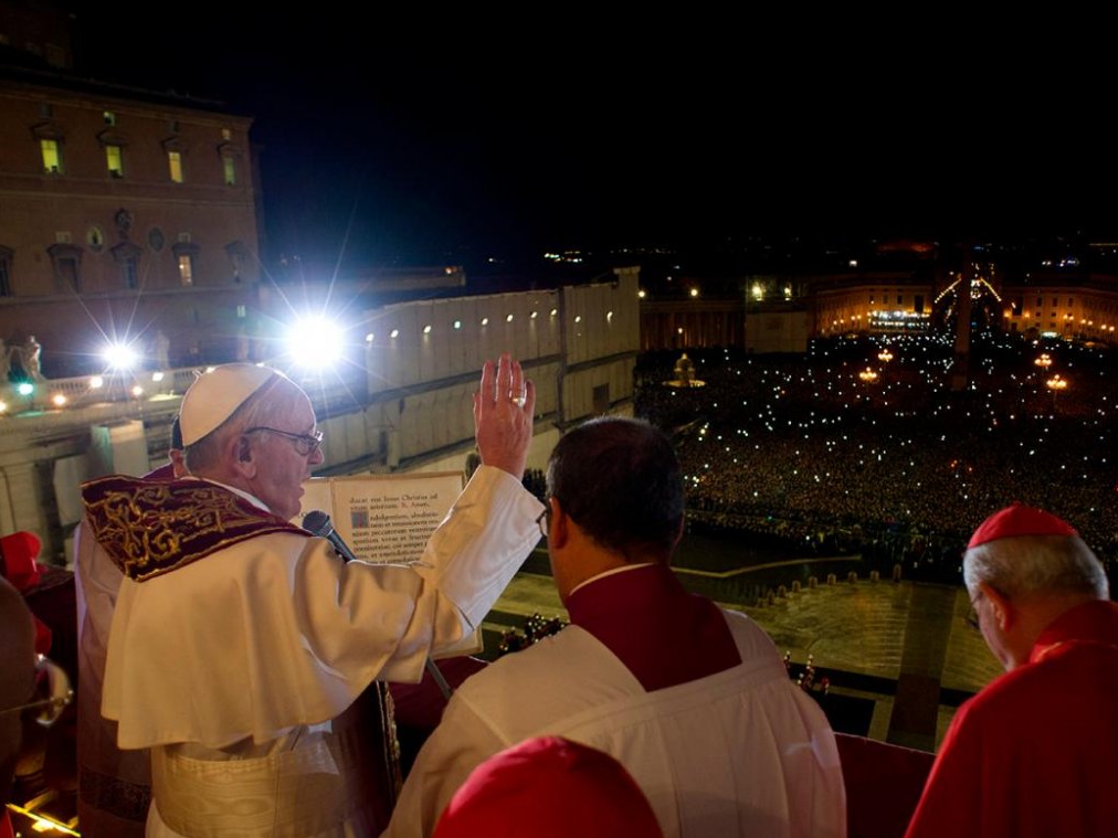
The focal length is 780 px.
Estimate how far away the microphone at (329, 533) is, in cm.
321.9
